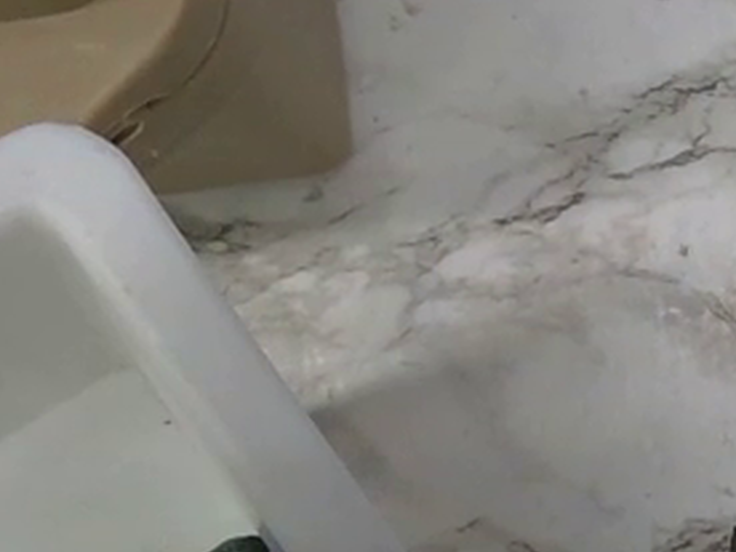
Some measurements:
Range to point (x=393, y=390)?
354 millimetres
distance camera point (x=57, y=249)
152 millimetres
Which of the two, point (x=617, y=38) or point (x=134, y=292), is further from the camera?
point (x=617, y=38)
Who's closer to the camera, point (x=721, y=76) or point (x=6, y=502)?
point (x=6, y=502)
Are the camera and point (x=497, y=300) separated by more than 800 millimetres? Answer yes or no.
no
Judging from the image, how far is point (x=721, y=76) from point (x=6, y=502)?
251 millimetres
